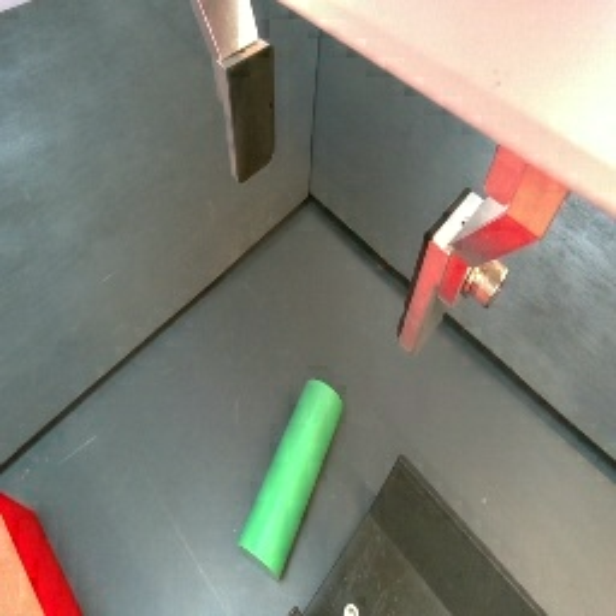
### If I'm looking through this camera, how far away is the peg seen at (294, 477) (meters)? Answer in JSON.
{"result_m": 0.25}

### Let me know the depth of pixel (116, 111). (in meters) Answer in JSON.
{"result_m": 0.31}

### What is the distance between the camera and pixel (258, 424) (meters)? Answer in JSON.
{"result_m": 0.30}

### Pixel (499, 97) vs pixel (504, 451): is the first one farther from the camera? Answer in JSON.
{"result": false}

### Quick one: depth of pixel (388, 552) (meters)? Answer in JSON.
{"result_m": 0.25}

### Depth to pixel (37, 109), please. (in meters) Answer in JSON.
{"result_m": 0.28}

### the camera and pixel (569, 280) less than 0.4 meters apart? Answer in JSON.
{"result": true}

